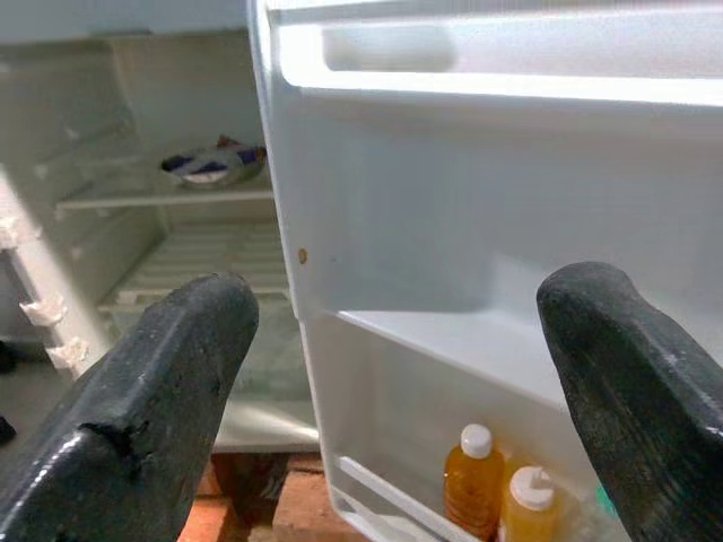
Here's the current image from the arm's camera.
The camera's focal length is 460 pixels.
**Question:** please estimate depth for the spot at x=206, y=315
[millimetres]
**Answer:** 78 millimetres

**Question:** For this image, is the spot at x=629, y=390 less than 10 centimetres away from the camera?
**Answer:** yes

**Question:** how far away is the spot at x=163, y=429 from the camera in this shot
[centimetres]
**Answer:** 6 centimetres

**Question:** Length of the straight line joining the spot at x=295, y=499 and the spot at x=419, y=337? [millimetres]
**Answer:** 492 millimetres

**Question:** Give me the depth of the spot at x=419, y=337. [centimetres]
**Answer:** 39 centimetres

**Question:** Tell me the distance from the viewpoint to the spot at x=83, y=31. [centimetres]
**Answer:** 51 centimetres

